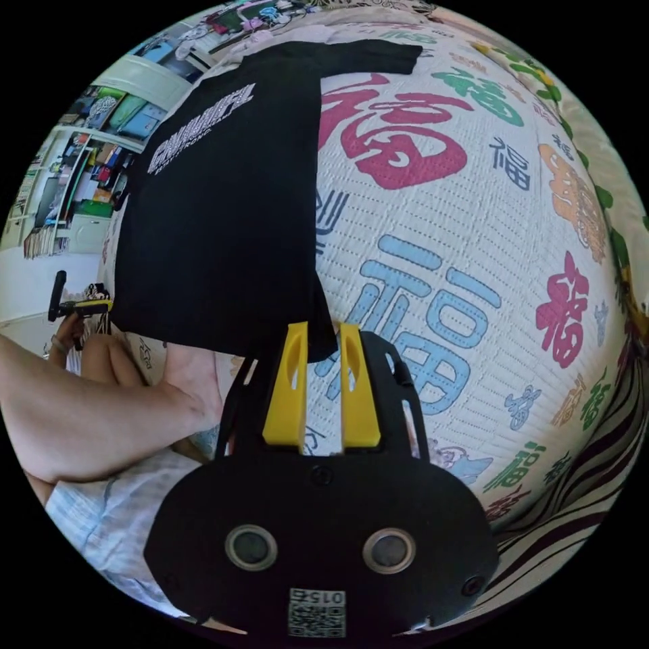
**How far would I have to move to get from the point at [374, 176] to the point at [251, 196] in a straight line?
A: 4.4 inches
B: 2.1 inches
C: 9.5 inches
D: 20.4 inches**
A

**How far would I have to move to get from the point at [315, 414] to the point at [356, 232] in a straight line?
A: 3.5 inches
B: 6.5 inches**
B

**How far would I have to move to get from the point at [282, 393] to the point at [250, 274] in a straight line?
A: 2.8 inches
B: 5.1 inches**
B

**Which is farther out, the point at [282, 393] or the point at [251, 196]?
A: the point at [251, 196]
B: the point at [282, 393]**
A

